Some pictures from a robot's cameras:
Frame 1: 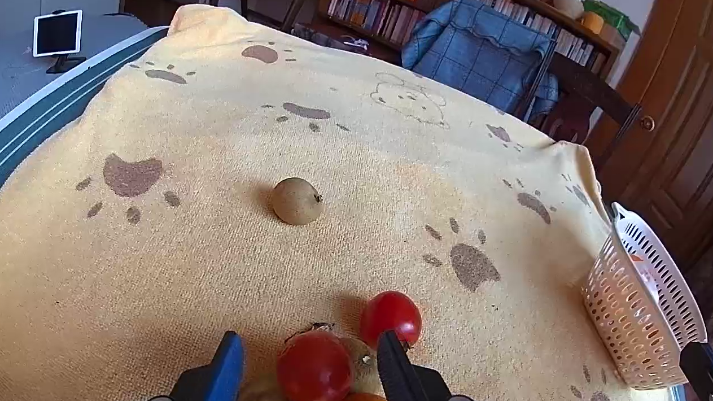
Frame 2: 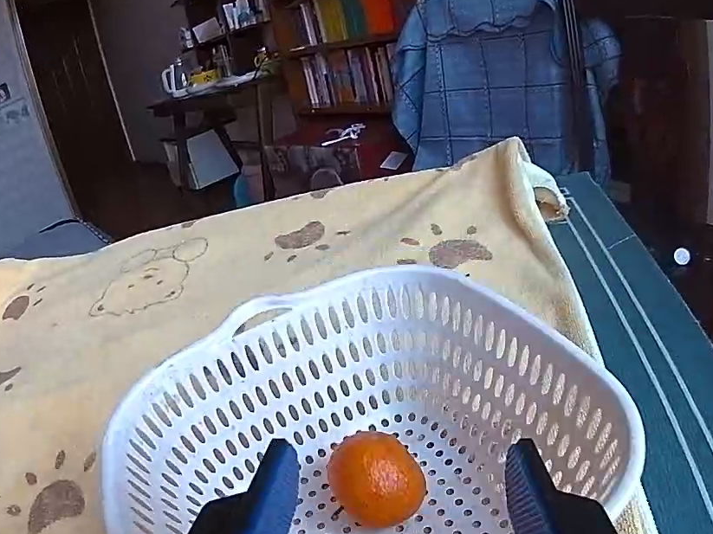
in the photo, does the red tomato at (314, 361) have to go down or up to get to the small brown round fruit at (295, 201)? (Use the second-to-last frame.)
Up
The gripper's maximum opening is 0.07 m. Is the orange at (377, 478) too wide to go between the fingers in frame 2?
No
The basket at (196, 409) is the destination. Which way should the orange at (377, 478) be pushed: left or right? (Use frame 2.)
Left
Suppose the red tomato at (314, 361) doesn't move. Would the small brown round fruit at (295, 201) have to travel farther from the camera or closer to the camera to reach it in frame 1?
Closer
